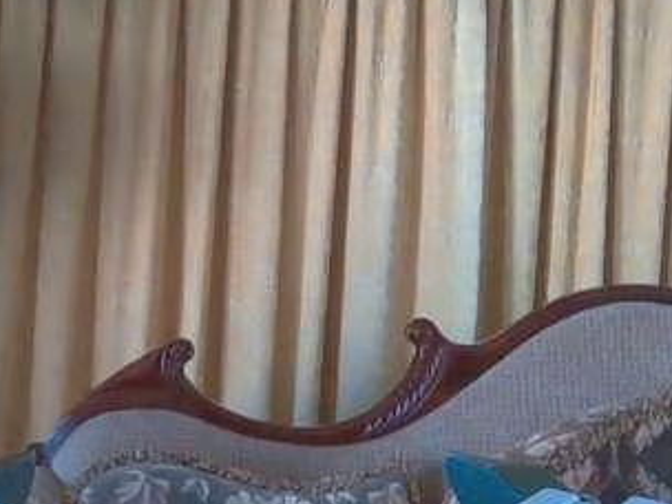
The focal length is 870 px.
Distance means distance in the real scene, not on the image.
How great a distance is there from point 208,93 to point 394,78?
0.542 m

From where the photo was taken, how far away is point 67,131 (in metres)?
2.479

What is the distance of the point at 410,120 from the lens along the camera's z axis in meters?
2.610

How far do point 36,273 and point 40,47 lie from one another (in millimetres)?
664

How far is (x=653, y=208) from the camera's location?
2.756 meters

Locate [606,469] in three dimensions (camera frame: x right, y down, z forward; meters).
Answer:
(0.529, 0.433, 1.819)

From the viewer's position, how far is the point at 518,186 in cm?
268.1

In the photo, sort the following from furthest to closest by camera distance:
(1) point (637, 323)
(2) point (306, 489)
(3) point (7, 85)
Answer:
(3) point (7, 85) > (1) point (637, 323) > (2) point (306, 489)

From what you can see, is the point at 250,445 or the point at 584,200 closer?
the point at 250,445

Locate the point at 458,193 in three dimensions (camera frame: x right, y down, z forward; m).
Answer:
(0.343, -0.167, 2.588)

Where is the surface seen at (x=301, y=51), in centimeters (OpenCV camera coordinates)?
(-10.5, -58.7, 258.3)

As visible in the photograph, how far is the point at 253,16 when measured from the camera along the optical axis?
2561 mm

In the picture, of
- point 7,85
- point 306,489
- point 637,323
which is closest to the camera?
point 306,489

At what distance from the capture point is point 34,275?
8.097 ft

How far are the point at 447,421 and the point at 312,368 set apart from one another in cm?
61.5

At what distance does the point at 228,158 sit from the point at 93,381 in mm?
765

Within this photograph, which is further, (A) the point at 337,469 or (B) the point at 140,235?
(B) the point at 140,235

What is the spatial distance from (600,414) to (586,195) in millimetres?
990

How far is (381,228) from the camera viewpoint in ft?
8.468

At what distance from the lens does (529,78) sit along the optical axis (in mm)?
2690

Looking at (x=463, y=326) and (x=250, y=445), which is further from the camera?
(x=463, y=326)

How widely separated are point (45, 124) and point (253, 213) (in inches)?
26.13

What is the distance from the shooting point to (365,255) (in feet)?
8.459
